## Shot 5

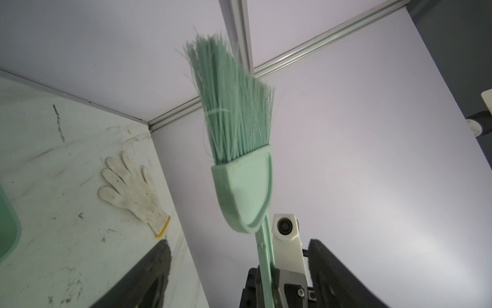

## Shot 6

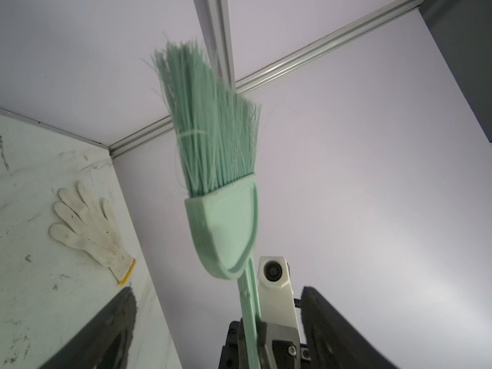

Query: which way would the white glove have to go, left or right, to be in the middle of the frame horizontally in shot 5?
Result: Right
